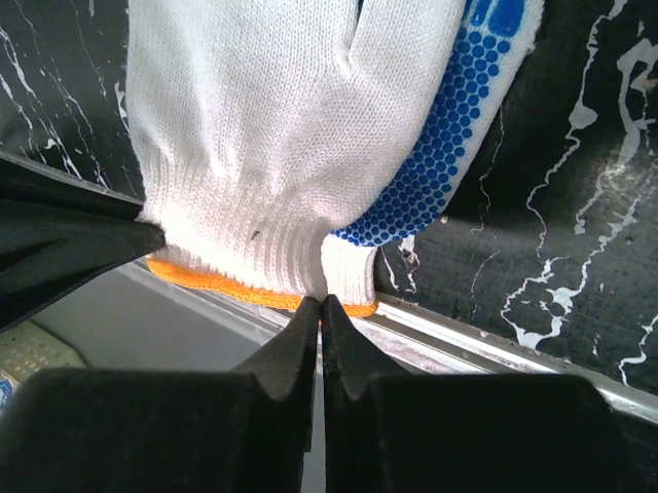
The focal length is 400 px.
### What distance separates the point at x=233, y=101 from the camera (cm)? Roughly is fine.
15

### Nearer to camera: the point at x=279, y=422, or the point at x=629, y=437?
point at x=279, y=422

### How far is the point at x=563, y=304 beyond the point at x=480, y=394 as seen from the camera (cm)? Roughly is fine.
12

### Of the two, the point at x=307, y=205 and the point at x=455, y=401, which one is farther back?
point at x=307, y=205

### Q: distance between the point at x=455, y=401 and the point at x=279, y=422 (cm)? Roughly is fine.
2

